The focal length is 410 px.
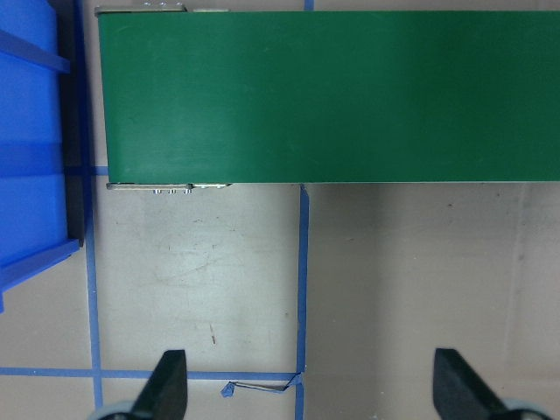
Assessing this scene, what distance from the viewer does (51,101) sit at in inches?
16.08

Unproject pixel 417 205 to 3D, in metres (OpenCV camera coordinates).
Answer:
(0.150, -0.007, 0.450)

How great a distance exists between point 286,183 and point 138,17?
0.195 m

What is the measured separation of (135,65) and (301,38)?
0.150m

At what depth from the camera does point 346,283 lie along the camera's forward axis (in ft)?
1.522

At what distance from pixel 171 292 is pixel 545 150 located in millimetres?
409

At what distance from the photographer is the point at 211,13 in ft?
1.166

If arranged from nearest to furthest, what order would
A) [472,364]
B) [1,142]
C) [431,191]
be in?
[1,142] < [431,191] < [472,364]

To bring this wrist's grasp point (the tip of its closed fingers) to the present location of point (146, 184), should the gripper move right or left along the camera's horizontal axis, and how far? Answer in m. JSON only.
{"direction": "left", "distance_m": 0.139}

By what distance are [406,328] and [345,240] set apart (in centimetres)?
12.8

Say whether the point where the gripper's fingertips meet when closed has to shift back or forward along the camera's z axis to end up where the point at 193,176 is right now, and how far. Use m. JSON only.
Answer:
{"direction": "forward", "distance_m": 0.216}

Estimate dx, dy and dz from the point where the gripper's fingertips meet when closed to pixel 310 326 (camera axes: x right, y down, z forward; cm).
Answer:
(2.0, 7.6, 31.1)

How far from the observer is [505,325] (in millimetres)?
470

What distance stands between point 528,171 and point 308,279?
245 mm

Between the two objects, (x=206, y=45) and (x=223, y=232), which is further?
(x=223, y=232)

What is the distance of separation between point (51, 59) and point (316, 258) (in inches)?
13.21

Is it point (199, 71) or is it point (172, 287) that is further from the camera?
point (172, 287)

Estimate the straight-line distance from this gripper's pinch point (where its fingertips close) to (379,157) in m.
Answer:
0.251

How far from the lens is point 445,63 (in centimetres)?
36.3

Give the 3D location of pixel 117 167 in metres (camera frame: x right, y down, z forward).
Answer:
(-0.152, -0.041, 0.376)

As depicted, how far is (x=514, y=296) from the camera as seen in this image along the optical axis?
1.525ft

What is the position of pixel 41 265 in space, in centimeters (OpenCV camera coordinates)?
(-22.7, 5.1, 38.3)

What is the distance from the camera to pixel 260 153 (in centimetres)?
37.4

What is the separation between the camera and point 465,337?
47.2 centimetres

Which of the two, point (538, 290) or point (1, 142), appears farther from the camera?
point (538, 290)

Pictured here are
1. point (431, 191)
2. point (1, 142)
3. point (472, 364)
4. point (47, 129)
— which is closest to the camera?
point (1, 142)

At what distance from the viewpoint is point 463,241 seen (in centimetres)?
45.6
